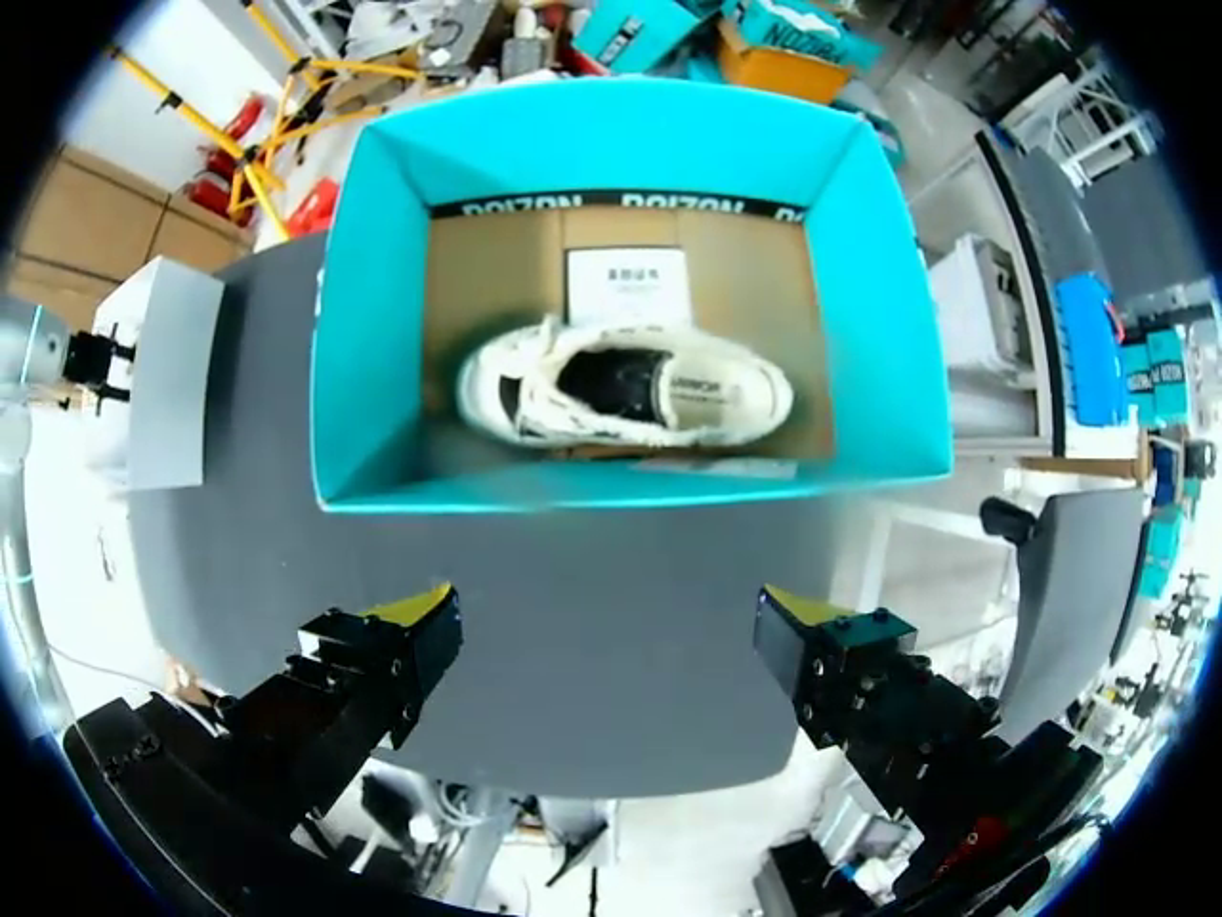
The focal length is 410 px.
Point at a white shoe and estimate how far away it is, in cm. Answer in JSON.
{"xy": [545, 386], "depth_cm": 26.3}
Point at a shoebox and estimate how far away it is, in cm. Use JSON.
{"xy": [455, 234], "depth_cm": 33.6}
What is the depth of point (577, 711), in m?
0.351
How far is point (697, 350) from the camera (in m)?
0.275
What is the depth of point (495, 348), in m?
0.279
